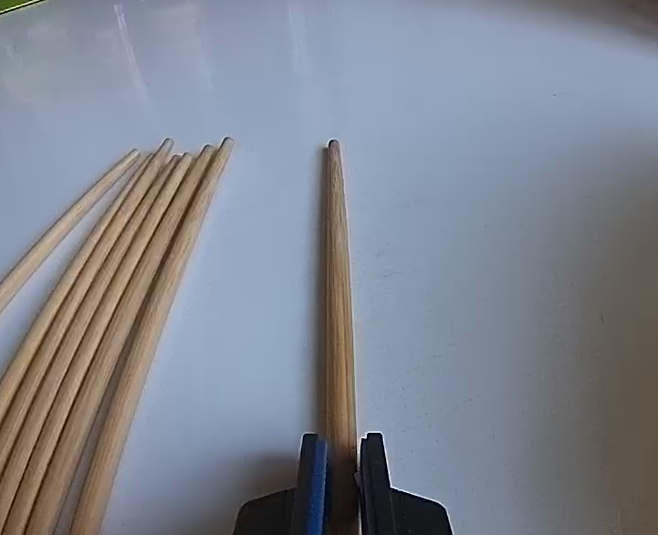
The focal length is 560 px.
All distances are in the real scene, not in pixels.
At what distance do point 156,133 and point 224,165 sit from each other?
0.047m

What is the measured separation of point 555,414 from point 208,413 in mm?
89

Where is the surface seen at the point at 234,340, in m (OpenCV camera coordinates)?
(-0.027, 0.020, 0.154)

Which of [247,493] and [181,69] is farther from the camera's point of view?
[181,69]

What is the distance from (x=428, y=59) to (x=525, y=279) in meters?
0.151

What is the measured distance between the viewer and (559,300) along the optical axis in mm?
155

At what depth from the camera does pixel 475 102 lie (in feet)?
0.769

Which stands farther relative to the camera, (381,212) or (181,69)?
(181,69)

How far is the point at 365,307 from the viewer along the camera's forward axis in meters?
0.159

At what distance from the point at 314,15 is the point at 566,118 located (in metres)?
0.171

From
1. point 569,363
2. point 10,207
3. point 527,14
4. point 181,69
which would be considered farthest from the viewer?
point 527,14

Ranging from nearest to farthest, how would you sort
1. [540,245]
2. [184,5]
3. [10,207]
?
[540,245]
[10,207]
[184,5]

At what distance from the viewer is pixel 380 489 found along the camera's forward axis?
9.4 cm

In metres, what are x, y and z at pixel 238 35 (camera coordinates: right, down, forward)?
(-0.053, -0.138, 0.308)

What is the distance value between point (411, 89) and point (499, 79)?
0.045 metres

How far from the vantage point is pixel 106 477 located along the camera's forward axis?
0.408 ft

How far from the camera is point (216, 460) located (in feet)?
0.424

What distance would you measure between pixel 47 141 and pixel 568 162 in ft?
0.770

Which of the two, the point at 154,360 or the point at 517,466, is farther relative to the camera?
the point at 154,360

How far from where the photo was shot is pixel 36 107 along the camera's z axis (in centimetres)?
27.6

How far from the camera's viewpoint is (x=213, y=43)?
30.2 cm

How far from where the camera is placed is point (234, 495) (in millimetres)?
122

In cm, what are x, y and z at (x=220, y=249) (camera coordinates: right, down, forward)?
(-3.5, -0.6, 18.0)
